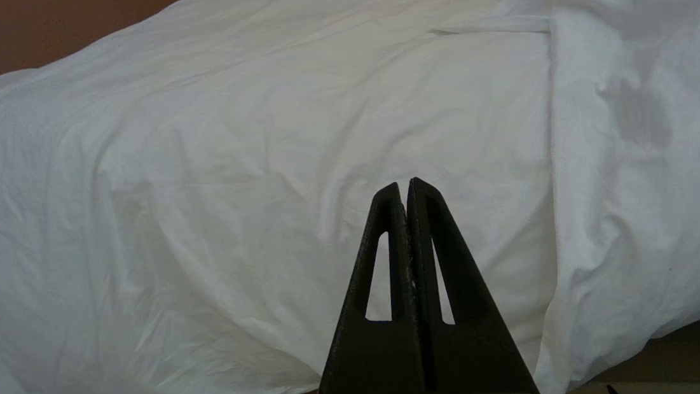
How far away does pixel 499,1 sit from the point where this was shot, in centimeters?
That's 50.0 cm.
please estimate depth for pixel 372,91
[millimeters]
Maybe 493 mm.
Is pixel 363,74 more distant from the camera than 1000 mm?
No.
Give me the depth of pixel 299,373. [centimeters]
Around 49.6 cm.
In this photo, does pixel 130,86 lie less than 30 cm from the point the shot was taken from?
No.
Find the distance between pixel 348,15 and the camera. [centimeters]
77.1 cm, roughly.
